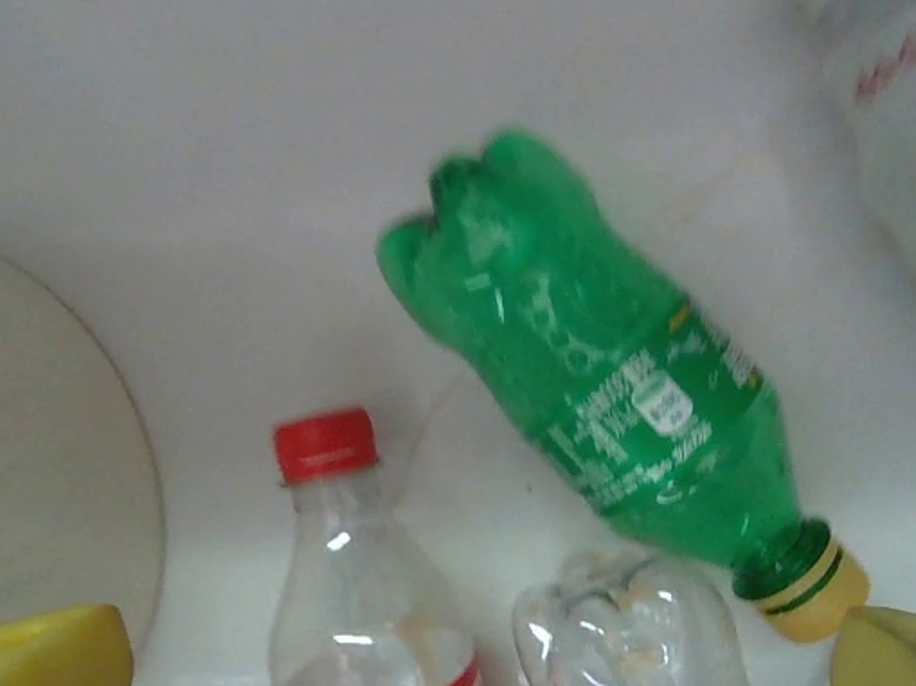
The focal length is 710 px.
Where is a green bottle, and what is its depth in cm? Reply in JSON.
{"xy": [619, 389], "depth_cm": 17.4}
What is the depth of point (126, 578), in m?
0.251
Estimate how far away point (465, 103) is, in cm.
22.8
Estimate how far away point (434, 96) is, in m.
0.230
